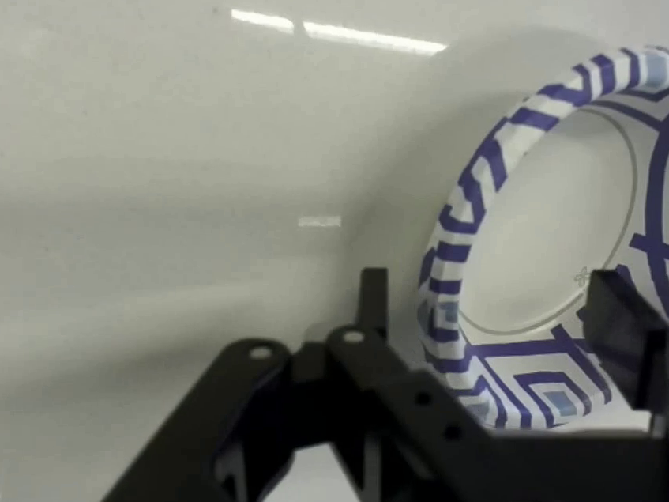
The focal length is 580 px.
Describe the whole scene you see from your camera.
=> A white bowl with a purple-blue geometric pattern and some light blue patches sits on the right, partly cut off by the edge of the view. It rests on a glossy, pale surface that shows bright light reflections. My black gripper parts reach in from the bottom and the right edge, covering part of the bowl.
How much further from the camera does the spot at pixel (124, 149) appear to be than the spot at pixel (140, 496), in mm? Leave out the unit.
=> 77
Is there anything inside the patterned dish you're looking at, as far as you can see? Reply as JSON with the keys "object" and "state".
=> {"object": "patterned bowl", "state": "empty in the visible part"}
i need the depth for the point at (108, 114)
Answer in mm. Leave out the unit.
=> 155
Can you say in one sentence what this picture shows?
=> It shows a patterned white and purple-blue bowl on a shiny pale surface, with parts of my black gripper in front of it.
